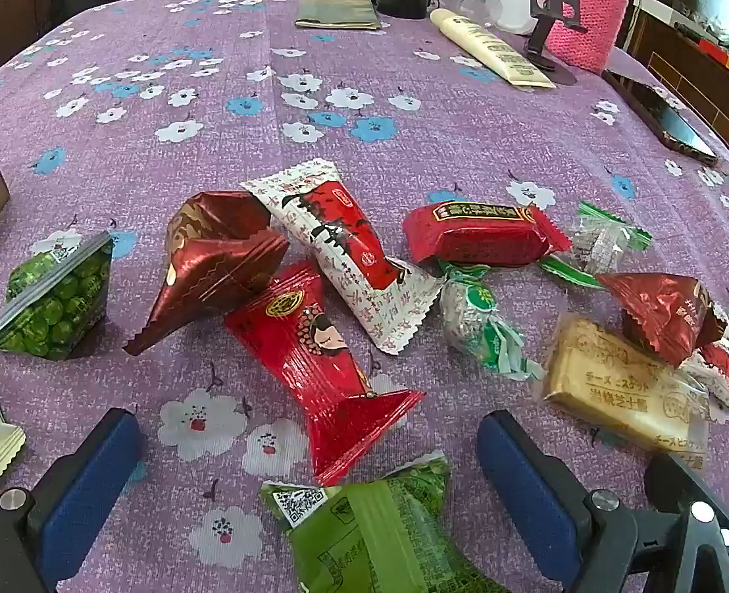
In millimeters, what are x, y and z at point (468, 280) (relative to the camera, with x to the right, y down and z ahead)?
(36, -6, 137)

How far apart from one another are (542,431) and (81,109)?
0.32m

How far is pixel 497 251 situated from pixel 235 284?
0.327 feet

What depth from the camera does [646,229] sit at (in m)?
0.19

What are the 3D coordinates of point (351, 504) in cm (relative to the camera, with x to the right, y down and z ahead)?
(-0.2, 4.5, 7.9)

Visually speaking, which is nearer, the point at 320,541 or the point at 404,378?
the point at 320,541

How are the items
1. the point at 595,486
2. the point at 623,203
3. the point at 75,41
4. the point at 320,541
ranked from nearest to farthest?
the point at 320,541 < the point at 595,486 < the point at 623,203 < the point at 75,41

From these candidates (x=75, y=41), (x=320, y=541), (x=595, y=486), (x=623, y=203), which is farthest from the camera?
(x=75, y=41)

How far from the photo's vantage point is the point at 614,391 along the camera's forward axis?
0.12m

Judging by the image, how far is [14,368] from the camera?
105 mm

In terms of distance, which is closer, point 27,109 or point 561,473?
point 561,473

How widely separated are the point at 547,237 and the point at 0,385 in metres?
0.22

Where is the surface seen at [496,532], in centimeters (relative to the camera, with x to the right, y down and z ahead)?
(4.1, 6.8, 9.9)

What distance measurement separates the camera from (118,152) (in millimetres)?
181

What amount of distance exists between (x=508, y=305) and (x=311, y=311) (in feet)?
0.25

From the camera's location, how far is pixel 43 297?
0.09 m

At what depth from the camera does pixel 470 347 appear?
0.12 m

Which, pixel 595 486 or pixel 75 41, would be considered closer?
pixel 595 486

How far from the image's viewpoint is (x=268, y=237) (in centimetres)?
11.1

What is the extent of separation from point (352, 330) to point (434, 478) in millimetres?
59

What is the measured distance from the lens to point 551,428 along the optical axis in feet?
0.39

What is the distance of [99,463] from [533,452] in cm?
10.6

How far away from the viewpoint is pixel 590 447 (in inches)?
4.59
